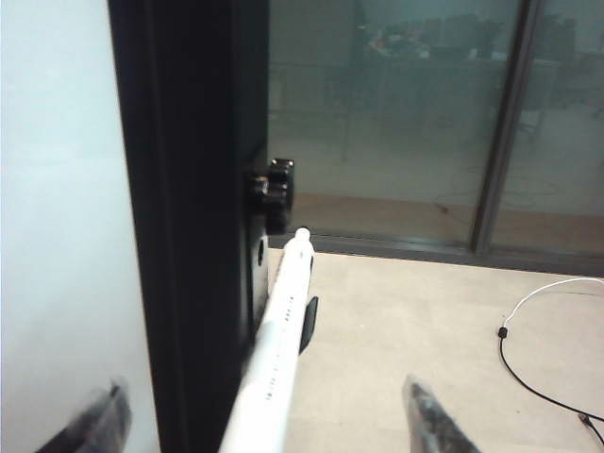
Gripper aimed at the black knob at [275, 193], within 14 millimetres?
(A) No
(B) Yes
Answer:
A
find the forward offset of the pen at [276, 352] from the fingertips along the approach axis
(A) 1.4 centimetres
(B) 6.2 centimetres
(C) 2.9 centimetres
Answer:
C
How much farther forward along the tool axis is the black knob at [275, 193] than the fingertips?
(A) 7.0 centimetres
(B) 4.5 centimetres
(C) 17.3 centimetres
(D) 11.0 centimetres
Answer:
B
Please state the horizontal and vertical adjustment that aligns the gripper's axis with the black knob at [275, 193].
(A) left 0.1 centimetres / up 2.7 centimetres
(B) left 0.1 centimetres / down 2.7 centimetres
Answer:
A
